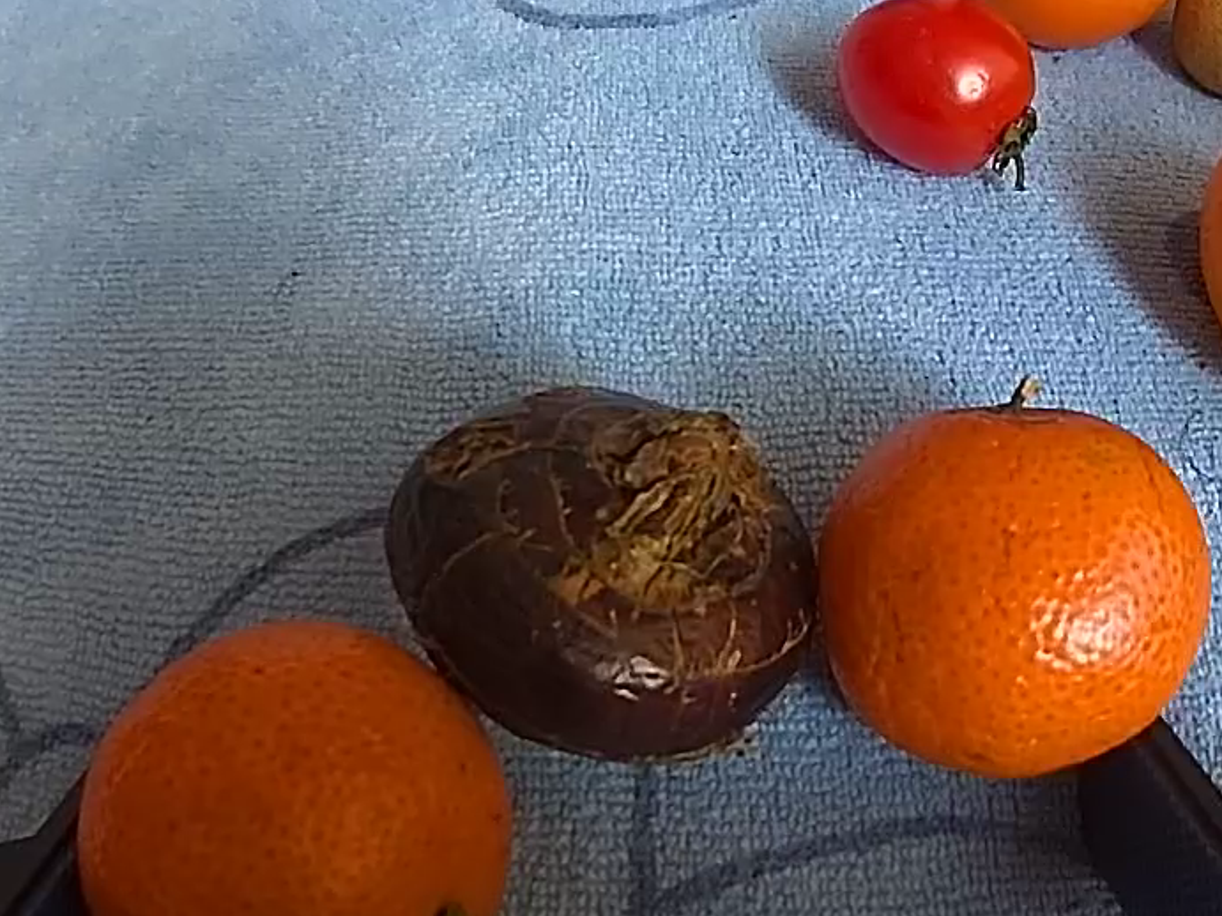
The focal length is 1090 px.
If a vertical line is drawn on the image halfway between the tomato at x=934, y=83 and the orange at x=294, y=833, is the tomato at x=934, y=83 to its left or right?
right
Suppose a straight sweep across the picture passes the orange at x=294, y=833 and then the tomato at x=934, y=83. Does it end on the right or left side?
right
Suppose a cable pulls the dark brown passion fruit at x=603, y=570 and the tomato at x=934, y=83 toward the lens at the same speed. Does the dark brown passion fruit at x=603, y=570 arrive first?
yes
